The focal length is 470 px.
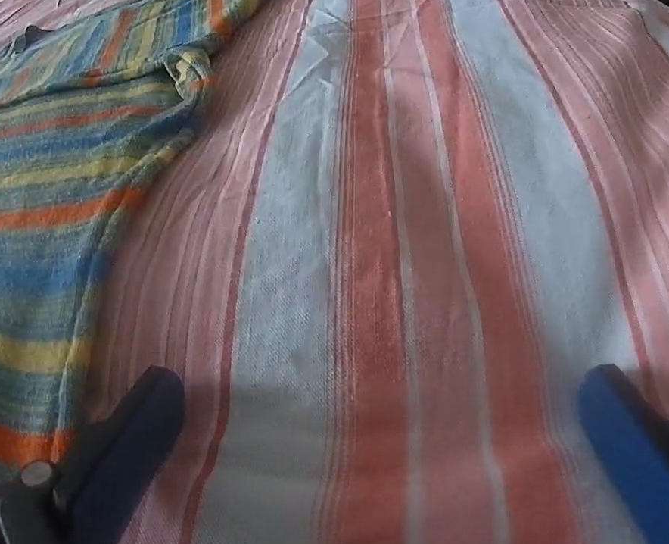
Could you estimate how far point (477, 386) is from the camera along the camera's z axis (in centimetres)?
9.5

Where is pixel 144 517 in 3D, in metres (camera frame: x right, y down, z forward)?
(-0.043, 0.054, 0.087)

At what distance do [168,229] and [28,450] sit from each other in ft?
0.27

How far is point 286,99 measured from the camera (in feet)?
0.61

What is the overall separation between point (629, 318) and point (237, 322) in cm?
9.5

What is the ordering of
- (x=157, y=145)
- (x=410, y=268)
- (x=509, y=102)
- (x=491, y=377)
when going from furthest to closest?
(x=157, y=145), (x=509, y=102), (x=410, y=268), (x=491, y=377)

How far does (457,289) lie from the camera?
112mm

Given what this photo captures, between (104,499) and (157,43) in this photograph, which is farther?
(157,43)

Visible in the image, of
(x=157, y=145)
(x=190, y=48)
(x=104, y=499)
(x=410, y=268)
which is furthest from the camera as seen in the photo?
(x=190, y=48)

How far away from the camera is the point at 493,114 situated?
0.15m

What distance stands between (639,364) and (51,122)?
0.28 m

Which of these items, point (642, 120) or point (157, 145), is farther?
point (157, 145)

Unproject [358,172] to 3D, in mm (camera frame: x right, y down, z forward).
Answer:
(7, -31, 147)

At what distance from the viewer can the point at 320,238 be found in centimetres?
13.1

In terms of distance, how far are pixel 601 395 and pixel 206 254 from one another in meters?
0.11

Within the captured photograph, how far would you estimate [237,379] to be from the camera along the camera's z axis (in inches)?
4.20

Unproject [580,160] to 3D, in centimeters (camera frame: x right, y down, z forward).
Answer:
(7.7, -3.4, 13.0)

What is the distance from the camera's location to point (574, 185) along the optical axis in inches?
4.89

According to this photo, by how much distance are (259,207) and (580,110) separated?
11.7 cm

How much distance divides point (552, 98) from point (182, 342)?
5.88 inches

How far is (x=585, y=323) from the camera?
0.10 meters

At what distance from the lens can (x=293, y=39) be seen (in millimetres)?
228

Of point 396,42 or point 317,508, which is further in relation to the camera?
point 396,42
